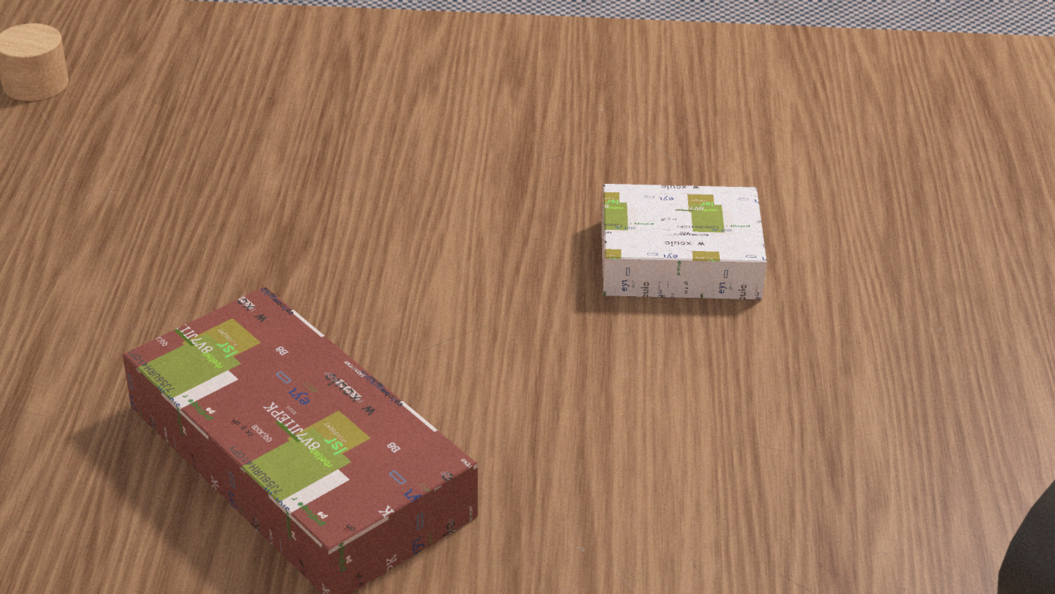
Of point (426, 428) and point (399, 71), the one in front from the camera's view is point (426, 428).
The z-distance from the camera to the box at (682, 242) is 101.5 centimetres.
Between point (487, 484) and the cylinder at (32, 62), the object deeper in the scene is the cylinder at (32, 62).
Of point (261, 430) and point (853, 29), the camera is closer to point (261, 430).
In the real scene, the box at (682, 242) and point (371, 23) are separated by 34.6 centimetres, point to point.
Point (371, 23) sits 125.2 centimetres from the camera.
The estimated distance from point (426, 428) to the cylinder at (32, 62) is 43.7 centimetres.
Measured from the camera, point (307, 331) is 93.5 centimetres away.
